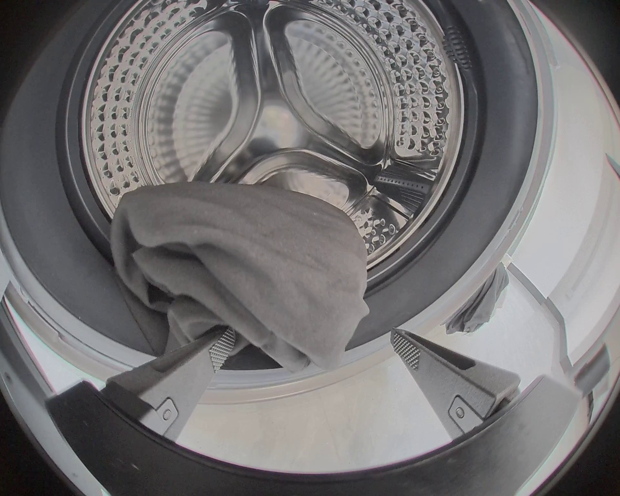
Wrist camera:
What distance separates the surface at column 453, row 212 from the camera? 4.9 inches
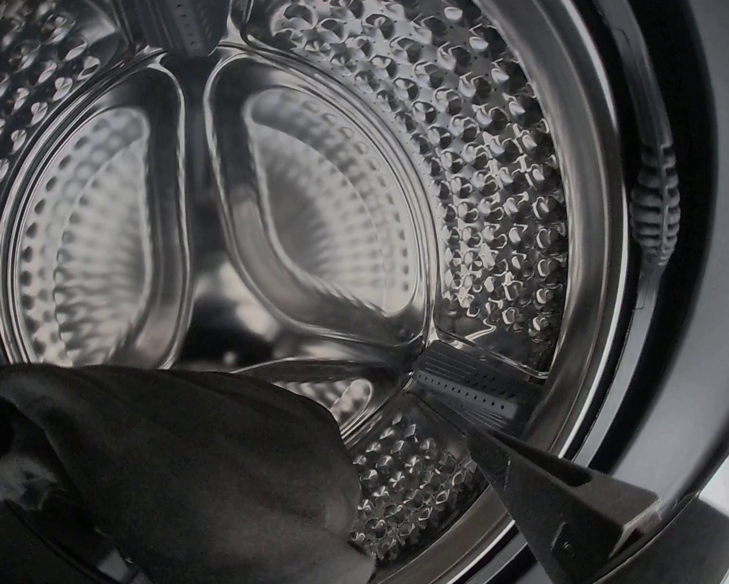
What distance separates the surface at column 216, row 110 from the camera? 6.8 inches
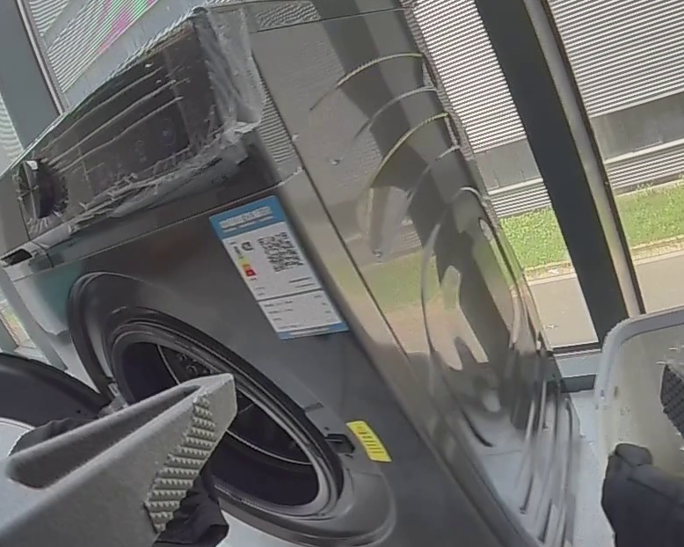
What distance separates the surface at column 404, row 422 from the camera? 10.7 inches
